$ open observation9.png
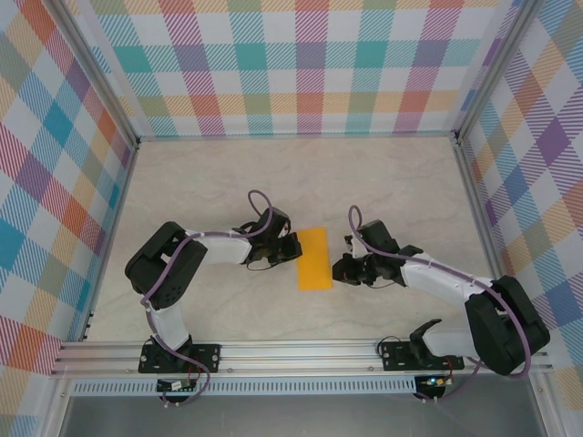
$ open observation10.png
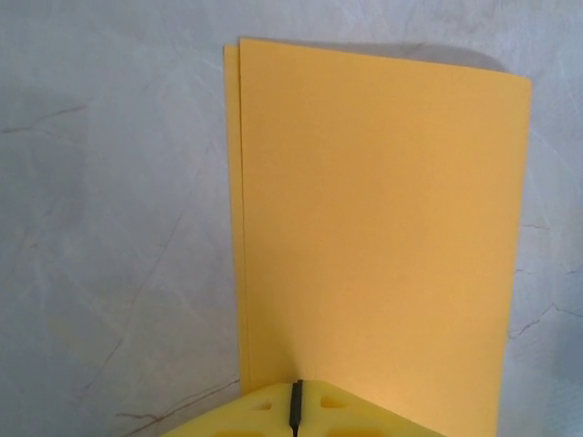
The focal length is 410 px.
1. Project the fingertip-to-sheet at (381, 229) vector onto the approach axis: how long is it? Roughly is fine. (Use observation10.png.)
27 millimeters
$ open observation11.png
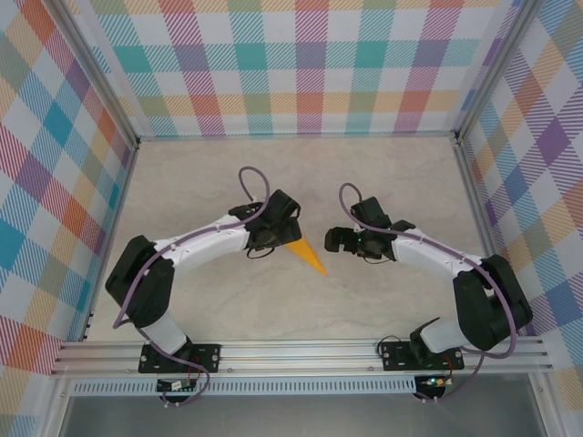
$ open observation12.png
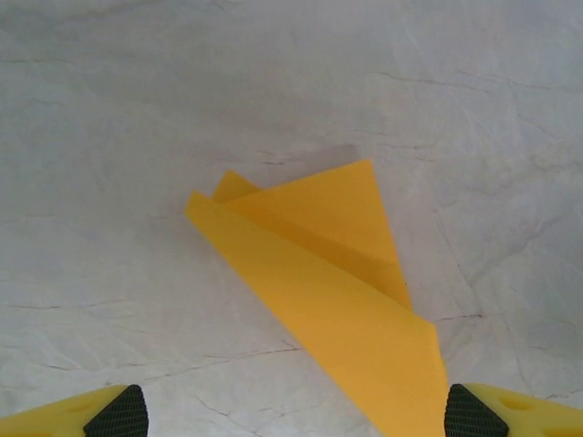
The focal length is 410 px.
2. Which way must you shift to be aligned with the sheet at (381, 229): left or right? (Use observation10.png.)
right
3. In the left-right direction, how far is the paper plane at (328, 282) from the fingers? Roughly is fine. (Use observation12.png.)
16 millimeters right
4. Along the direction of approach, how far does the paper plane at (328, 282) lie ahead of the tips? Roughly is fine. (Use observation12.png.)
84 millimeters
